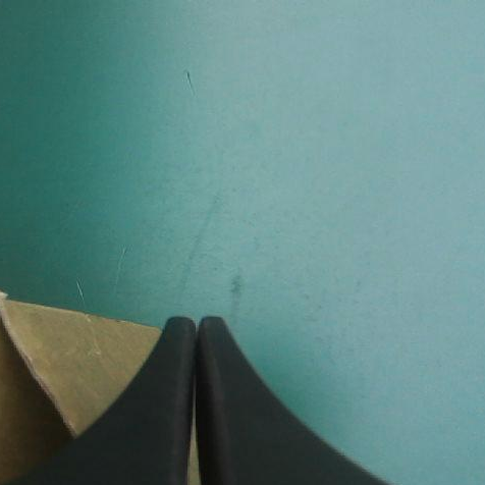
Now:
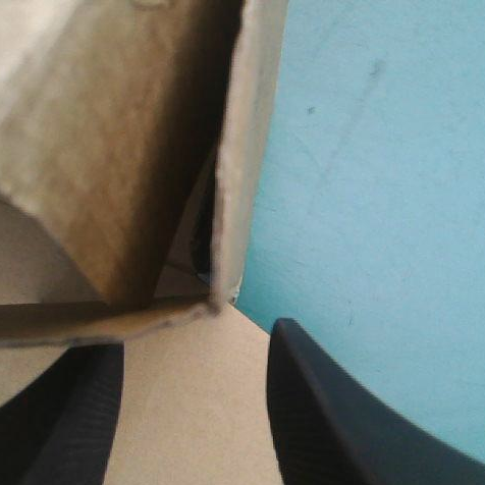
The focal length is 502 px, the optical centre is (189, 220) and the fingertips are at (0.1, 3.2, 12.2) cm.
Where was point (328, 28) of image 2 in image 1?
[187, 262]
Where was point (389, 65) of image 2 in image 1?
[245, 279]
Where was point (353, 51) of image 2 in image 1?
[212, 275]
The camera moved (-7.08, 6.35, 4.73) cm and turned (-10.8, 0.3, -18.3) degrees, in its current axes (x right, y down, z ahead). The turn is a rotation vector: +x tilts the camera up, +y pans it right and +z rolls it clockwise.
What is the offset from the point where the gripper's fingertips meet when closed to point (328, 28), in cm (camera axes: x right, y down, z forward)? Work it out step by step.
Same point in image 1: (187, 262)
Lens distortion: small
With the camera's turn undone = (187, 262) rotated by (10.8, -0.3, 18.3) degrees = (186, 166)
Parallax in x = 186 − 328 = -142 px
Pixels from centre = 186 − 189 = -3 px
Depth = (focal length × move right − pixels from centre × move ahead) ÷ parallax = (502 × (-7.08) − (-3) × 4.73) ÷ (-142) = (-3554.16 − (-14.19)) ÷ (-142) = -3539.97 ÷ (-142) = 24.9 cm
Right of the camera = (x − centre x) × depth ÷ focal length = (328 − 189) × 24.9 ÷ 502 = 6.9 cm
Down from the camera = (y − centre y) × depth ÷ focal length = (28 − 220) × 24.9 ÷ 502 = -9.5 cm
Offset = (right, down, depth) − fingertips = (6.9, -9.5, 24.9) − (0.1, 3.2, 12.2) = (6.8, -12.7, 12.7) cm
Would the fingertips close on that exact spot? no
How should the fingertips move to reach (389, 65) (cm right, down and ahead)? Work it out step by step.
Same point in image 1: (245, 279)
Lens distortion: small
With the camera's turn undone = (245, 279) rotated by (10.8, -0.3, 18.3) degrees = (236, 200)
Parallax in x = 236 − 389 = -153 px
Pixels from centre = 236 − 189 = 47 px
Depth = (focal length × move right − pixels from centre × move ahead) ÷ parallax = (502 × (-7.08) − 47 × 4.73) ÷ (-153) = (-3554.16 − 222.31) ÷ (-153) = -3776.47 ÷ (-153) = 24.7 cm
Right of the camera = (x − centre x) × depth ÷ focal length = (389 − 189) × 24.7 ÷ 502 = 9.8 cm
Down from the camera = (y − centre y) × depth ÷ focal length = (65 − 220) × 24.7 ÷ 502 = -7.6 cm
Offset = (right, down, depth) − fingertips = (9.8, -7.6, 24.7) − (0.1, 3.2, 12.2) = (9.7, -10.8, 12.5) cm
Would the fingertips close on that exact spot? no
